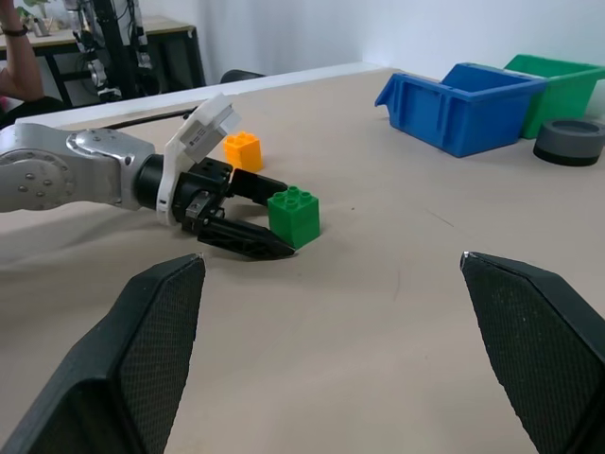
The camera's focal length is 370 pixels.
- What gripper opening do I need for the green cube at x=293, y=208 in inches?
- about 1.6 inches
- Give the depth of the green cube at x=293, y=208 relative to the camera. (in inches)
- about 11.4 inches
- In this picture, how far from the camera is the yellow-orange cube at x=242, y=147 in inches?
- about 16.3 inches
